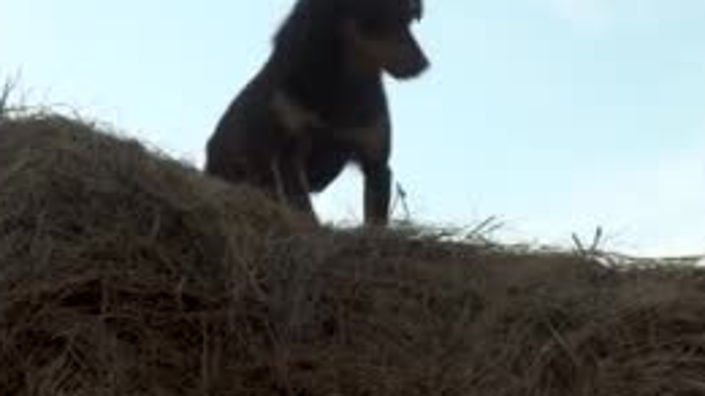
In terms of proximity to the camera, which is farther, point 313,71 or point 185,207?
point 313,71

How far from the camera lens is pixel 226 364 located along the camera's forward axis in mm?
4584

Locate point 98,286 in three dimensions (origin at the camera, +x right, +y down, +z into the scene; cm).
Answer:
(-62, 22, 456)

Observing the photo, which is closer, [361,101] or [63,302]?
[63,302]

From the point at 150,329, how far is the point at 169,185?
0.46 meters

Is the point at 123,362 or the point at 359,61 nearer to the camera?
the point at 123,362

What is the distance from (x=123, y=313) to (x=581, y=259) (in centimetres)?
138

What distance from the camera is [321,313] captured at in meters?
4.74

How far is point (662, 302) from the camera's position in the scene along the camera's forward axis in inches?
191

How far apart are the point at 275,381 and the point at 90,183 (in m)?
0.70

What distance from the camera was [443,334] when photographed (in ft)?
15.6

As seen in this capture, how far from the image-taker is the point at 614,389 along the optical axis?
4.54 meters

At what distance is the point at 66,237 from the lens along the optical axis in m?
4.62

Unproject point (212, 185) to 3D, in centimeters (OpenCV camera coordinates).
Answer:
(-38, -3, 503)

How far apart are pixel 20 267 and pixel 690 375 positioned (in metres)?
1.66

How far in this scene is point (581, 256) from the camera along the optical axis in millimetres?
5236

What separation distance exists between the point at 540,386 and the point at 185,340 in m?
0.88

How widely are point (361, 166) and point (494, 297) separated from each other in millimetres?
3429

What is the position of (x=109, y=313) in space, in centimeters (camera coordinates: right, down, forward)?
(-59, 28, 452)

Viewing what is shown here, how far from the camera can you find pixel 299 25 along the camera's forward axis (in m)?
8.12

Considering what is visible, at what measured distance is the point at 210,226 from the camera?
477 cm
